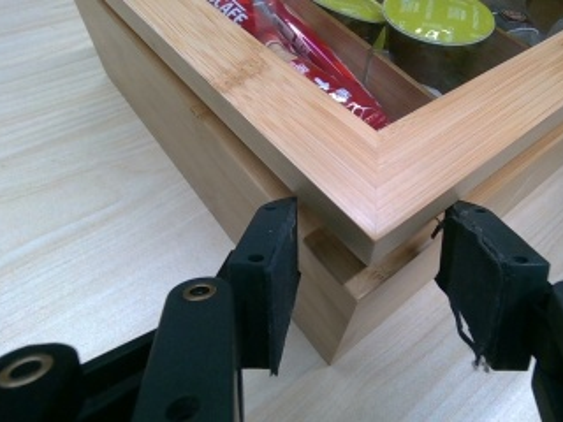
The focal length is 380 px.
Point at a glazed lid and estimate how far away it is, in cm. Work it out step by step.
Location: (444, 21)
Edges: (389, 22), (493, 22)
Apparent span = 493 - 389 = 104 px
Actual span: about 4.9 cm
Distance = focal length * actual span / apparent span = 380 * 4.9 / 104 = 17.9 cm
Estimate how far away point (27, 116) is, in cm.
21.9
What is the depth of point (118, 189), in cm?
19.8
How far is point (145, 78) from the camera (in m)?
0.169
